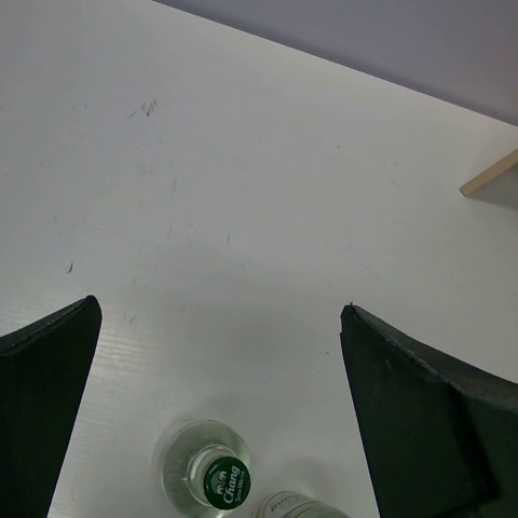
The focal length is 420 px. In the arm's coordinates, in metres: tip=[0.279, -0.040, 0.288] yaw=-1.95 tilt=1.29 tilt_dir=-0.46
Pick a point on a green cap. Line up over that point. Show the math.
Green cap: pixel (227, 479)
Where the gripper would land: (152, 389)
Error right in the picture ≈ 0.032 m
Error up in the picture ≈ -0.062 m
Picture right, in the arm's axes = (cos(yaw), sin(yaw)) = (cos(-1.95), sin(-1.95)) = (-0.370, -0.929)
Picture up, in the arm's axes = (-sin(yaw), cos(yaw)) = (0.929, -0.370)
Move = error right * picture right + error up * picture up = 0.032 * (-0.370, -0.929) + (-0.062) * (0.929, -0.370) = (-0.069, -0.007) m
Target = tip + move = (0.279, -0.040) + (-0.069, -0.007) = (0.210, -0.047) m
Length of the move = sqrt((-0.069)^2 + (-0.007)^2) = 0.069 m
Lined up before the move (within 0.02 m)? 0.069 >= 0.02, so no
